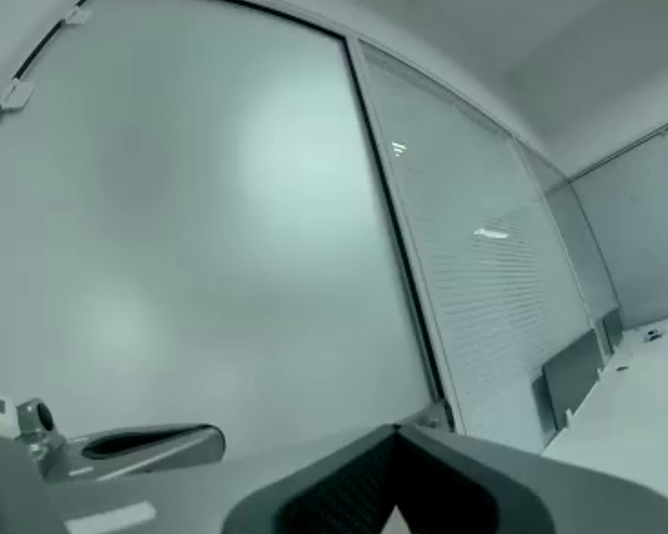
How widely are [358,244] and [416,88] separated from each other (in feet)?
2.783

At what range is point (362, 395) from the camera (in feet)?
1.498

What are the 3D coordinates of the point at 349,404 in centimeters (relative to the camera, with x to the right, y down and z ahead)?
(2.0, 23.6, 44.0)

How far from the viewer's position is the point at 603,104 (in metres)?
1.558

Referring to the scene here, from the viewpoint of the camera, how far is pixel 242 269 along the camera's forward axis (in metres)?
0.457

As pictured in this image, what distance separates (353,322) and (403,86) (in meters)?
0.947

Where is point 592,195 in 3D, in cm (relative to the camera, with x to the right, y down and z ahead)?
(224.8, -71.9, 175.0)

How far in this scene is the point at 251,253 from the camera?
0.474 metres

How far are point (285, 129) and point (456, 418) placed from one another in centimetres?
74.9

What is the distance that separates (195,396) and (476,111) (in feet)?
5.386

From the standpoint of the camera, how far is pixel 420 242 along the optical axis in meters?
0.654

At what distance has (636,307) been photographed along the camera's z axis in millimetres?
1378

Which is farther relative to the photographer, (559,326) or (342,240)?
(559,326)

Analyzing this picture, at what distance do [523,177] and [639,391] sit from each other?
119.5 centimetres

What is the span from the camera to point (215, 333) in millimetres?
399

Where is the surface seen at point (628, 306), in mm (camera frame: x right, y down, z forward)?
(2395, 271, 1434)

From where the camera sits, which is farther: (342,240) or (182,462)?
(342,240)

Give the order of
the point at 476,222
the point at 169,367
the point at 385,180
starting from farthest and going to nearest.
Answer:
the point at 476,222
the point at 385,180
the point at 169,367

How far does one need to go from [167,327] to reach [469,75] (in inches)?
81.02

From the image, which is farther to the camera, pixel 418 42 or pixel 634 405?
pixel 418 42

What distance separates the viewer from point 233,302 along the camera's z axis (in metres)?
0.429

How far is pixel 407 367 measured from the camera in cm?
51.9

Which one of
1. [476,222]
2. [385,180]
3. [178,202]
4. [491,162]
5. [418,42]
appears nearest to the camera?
[178,202]
